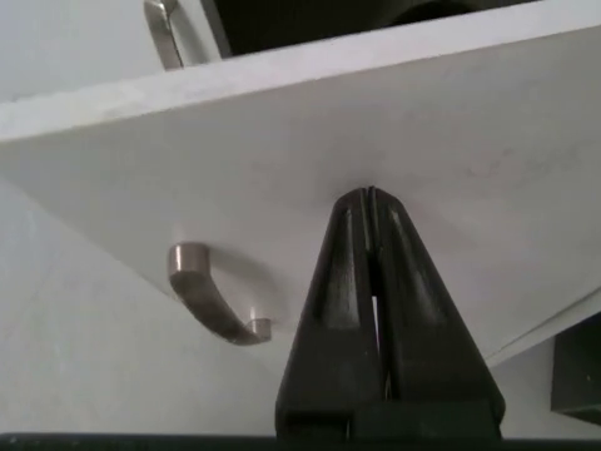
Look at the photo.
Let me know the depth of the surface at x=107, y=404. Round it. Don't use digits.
thirty-three inches
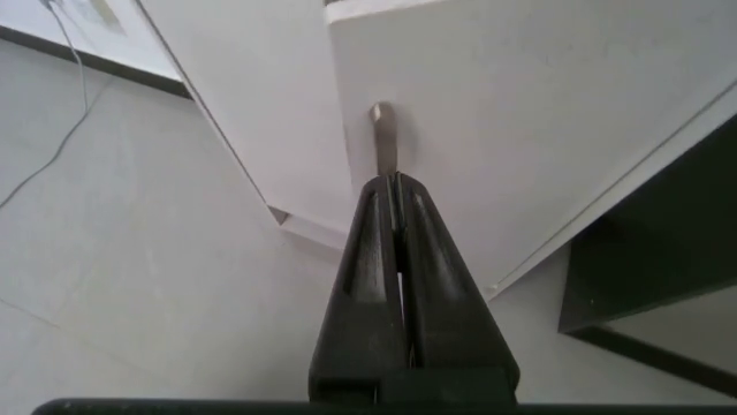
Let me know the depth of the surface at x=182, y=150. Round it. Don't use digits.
forty-three inches
